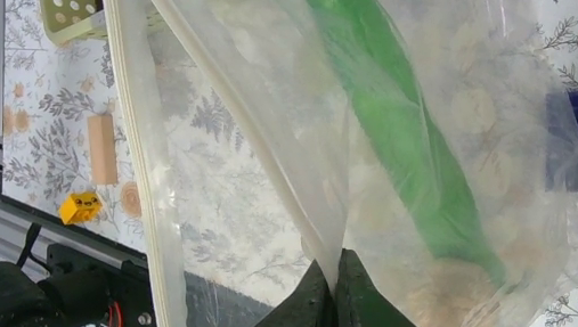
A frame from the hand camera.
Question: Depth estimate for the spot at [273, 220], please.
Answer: ~450 mm.

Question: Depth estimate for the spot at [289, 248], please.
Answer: ~443 mm.

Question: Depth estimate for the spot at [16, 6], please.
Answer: ~653 mm.

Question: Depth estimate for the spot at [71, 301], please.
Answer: ~531 mm.

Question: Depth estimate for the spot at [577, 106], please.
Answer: ~305 mm.

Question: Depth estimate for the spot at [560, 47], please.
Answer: ~311 mm.

